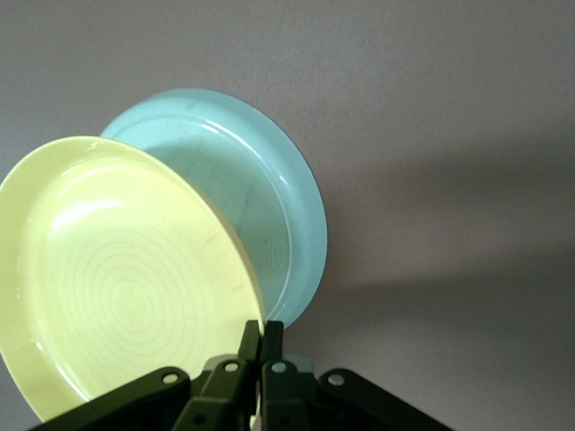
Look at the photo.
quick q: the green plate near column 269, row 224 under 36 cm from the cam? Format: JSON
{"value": true}

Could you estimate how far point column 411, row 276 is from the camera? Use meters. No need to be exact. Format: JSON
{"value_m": 0.20}

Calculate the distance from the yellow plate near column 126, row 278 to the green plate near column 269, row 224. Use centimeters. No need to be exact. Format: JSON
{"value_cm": 9}

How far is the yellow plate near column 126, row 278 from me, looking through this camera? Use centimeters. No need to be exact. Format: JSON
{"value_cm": 19}

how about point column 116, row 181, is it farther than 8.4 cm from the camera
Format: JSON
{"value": true}

